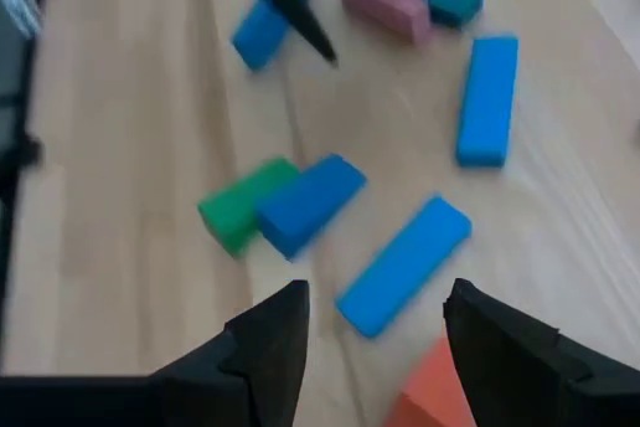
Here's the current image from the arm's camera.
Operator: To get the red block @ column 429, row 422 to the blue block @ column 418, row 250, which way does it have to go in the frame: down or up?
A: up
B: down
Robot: A
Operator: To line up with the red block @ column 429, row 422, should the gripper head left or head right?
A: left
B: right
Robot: B
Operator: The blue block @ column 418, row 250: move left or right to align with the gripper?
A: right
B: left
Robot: B
